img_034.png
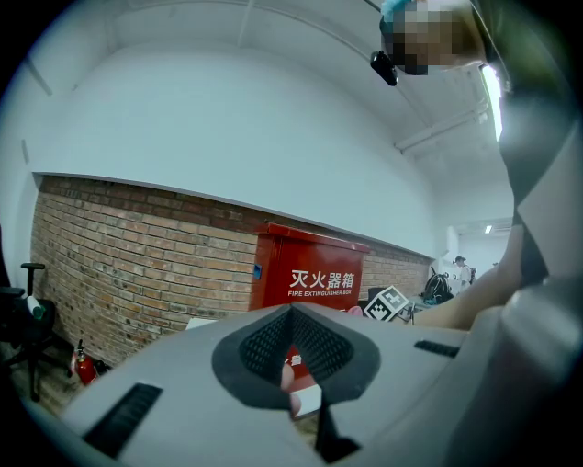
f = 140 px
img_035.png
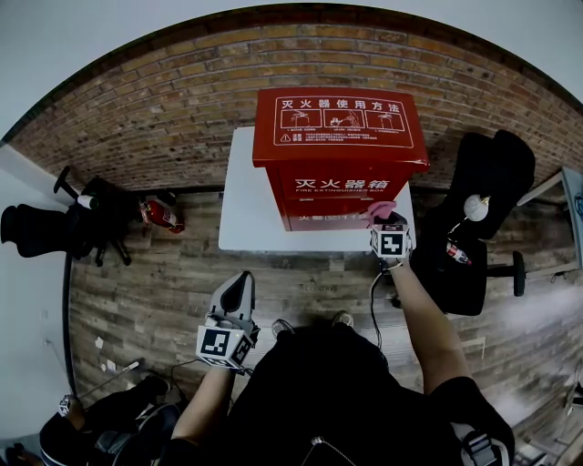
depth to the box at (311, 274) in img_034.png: 34.5 centimeters
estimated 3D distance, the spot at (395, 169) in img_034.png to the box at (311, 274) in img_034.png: 179.3 centimeters
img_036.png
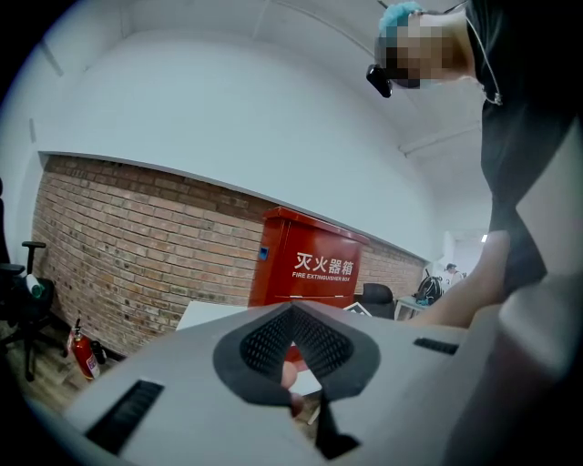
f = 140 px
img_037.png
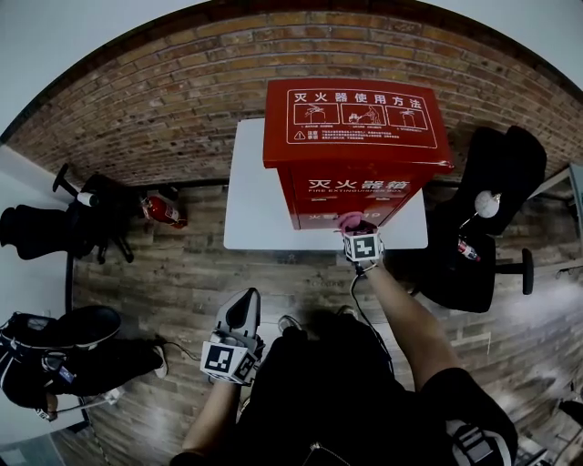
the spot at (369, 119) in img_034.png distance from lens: 127.0 centimeters
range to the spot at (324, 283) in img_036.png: 39.0 centimeters
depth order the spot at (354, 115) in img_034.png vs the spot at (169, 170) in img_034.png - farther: the spot at (354, 115) in img_034.png
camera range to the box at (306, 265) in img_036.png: 36.0 centimeters
